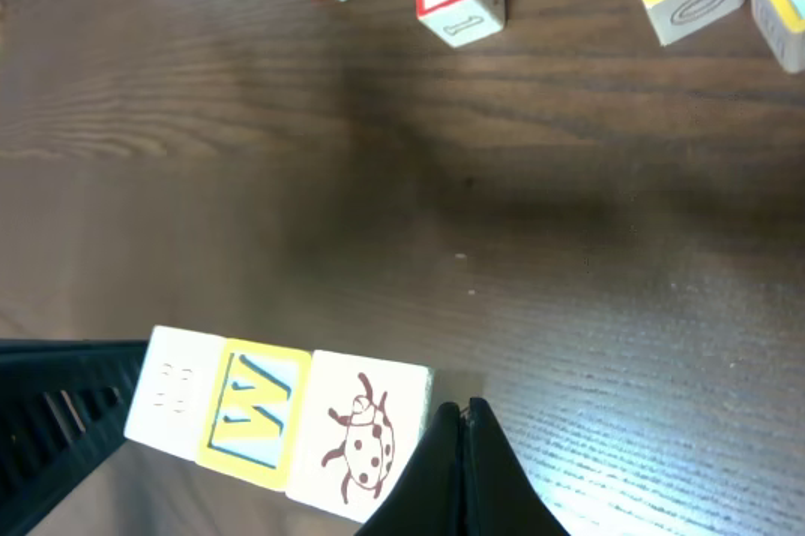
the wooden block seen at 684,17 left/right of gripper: Right
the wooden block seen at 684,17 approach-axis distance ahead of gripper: 12.0 centimeters
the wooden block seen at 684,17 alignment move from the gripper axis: Right: 8.1 centimeters; up: 8.0 centimeters
